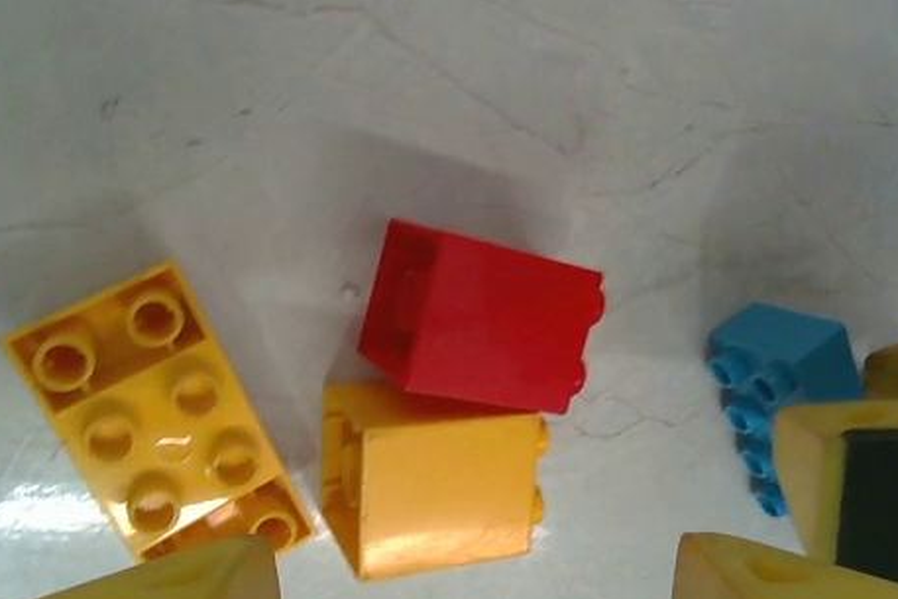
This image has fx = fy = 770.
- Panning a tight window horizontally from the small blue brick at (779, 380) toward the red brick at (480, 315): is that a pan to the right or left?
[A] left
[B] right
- [A] left
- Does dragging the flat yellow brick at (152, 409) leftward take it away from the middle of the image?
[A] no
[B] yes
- [B] yes
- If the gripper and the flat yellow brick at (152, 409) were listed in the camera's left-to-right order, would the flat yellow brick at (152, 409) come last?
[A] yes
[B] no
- [B] no
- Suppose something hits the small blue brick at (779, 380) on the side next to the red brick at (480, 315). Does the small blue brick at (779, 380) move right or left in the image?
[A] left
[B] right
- [B] right
